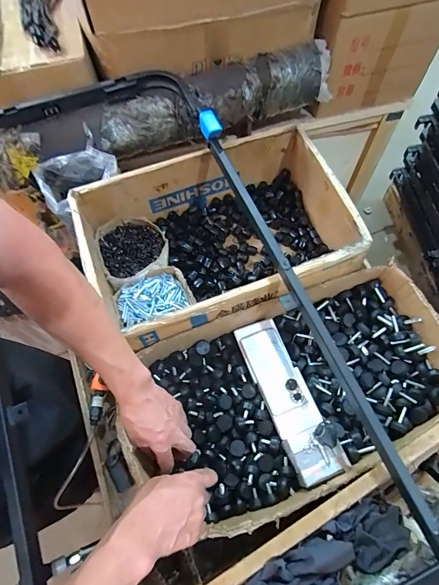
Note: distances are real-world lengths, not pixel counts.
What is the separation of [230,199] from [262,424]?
0.55m

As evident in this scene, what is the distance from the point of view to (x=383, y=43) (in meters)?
0.89

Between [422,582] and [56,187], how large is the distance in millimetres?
1008

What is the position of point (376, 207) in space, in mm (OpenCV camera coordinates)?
(813, -422, 1720)

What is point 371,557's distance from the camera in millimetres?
404

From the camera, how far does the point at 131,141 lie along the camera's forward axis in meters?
0.82

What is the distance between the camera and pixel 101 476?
0.63m

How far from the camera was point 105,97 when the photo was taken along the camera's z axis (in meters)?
0.80

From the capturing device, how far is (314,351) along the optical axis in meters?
0.67

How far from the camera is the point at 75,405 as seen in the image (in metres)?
0.75

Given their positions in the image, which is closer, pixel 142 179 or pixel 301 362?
pixel 301 362

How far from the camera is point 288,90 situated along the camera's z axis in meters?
0.93

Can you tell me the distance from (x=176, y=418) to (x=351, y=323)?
1.315ft

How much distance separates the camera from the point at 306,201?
0.82 metres

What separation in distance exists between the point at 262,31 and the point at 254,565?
1090mm

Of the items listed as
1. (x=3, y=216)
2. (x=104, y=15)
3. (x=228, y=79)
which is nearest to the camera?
(x=3, y=216)

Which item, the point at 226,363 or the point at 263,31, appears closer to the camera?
the point at 226,363

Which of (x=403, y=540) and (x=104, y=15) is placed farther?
(x=104, y=15)

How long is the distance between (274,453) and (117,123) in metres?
0.78

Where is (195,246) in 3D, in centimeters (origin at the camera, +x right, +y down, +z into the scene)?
(-5.3, -10.0, 80.5)

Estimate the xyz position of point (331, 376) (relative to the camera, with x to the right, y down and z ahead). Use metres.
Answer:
(0.219, 0.168, 0.622)

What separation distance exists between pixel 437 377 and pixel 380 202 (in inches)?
51.74

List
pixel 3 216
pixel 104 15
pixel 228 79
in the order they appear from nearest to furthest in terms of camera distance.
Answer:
pixel 3 216, pixel 104 15, pixel 228 79
